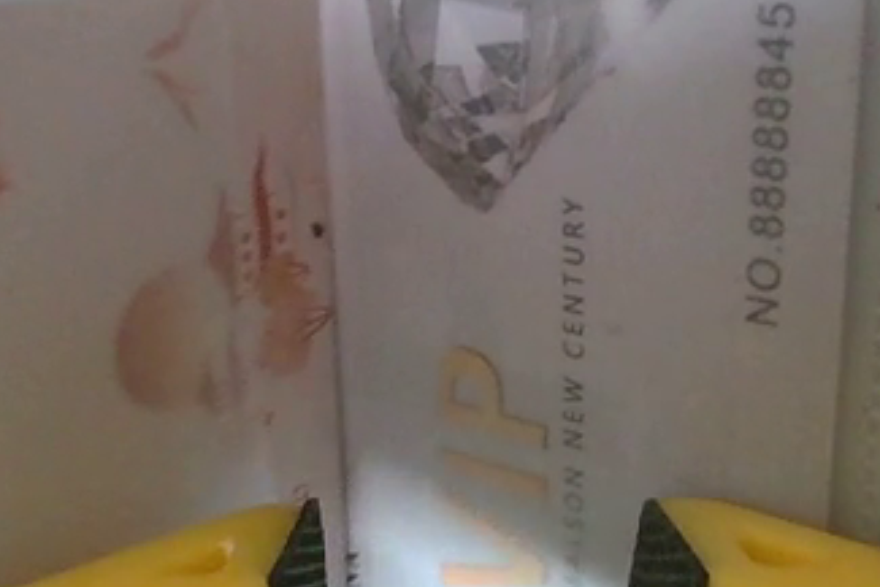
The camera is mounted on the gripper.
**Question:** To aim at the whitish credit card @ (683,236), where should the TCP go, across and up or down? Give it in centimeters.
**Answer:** right by 1.6 cm; up by 2.8 cm

